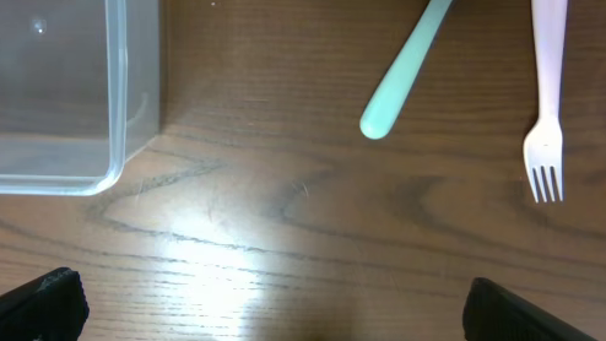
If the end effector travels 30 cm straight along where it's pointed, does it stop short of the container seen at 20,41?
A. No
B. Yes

A

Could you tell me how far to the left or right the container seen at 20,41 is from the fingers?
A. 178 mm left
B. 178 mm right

A

